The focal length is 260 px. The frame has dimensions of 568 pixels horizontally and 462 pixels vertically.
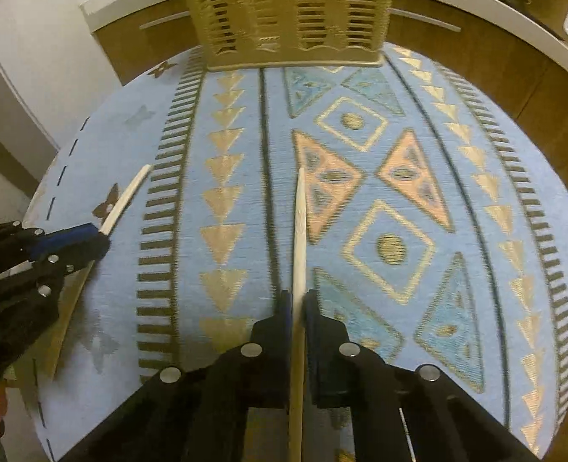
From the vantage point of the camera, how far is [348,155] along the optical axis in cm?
16.7

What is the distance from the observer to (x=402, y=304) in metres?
0.126

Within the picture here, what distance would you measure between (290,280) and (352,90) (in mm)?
169

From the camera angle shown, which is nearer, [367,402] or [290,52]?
[367,402]

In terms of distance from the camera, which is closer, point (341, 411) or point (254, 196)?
point (341, 411)

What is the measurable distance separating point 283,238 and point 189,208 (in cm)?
6.7

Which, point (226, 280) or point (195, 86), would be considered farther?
point (195, 86)

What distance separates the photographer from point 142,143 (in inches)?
7.82

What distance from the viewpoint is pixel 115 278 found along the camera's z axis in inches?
5.86

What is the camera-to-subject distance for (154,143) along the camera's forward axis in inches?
7.71

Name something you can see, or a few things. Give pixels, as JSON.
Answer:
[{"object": "basket", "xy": [291, 9]}]

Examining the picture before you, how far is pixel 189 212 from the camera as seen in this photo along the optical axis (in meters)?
0.162

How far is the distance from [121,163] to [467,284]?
0.918ft

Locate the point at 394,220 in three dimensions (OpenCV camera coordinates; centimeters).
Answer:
(6.6, -0.6, 14.5)

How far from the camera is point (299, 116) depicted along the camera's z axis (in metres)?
0.187

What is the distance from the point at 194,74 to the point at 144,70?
422mm

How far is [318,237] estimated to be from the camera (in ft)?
0.479

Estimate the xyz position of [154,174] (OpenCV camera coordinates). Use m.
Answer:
(-0.101, -0.044, 0.180)
